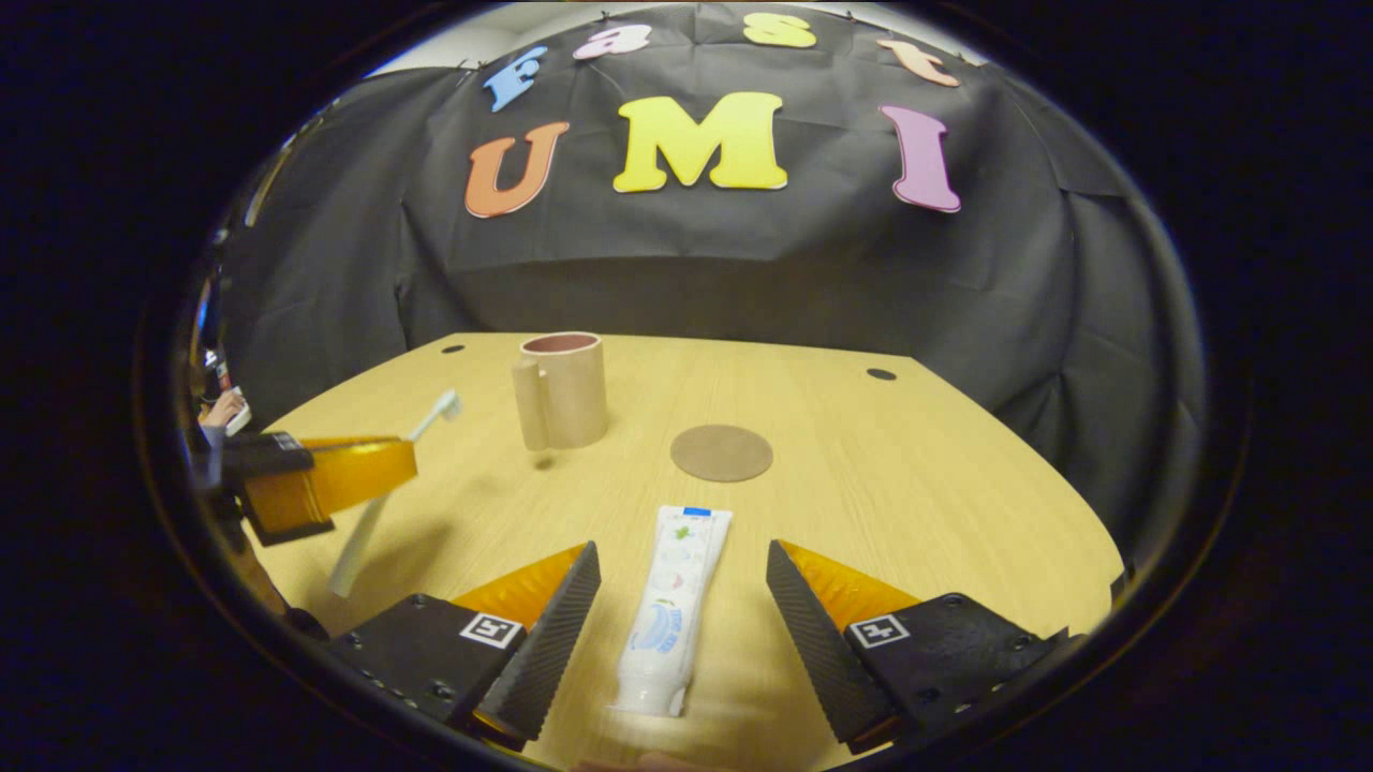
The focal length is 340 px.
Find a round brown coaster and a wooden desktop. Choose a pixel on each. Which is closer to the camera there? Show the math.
Round brown coaster: pixel (722, 454), depth ≈ 30.2 cm
Wooden desktop: pixel (911, 503), depth ≈ 22.6 cm
Depths: 22.6 < 30.2
Closer to the camera: wooden desktop
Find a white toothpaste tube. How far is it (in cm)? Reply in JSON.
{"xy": [670, 605], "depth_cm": 13.8}
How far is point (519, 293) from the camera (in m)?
0.688
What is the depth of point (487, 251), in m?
0.674
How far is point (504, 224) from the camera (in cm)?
64.7
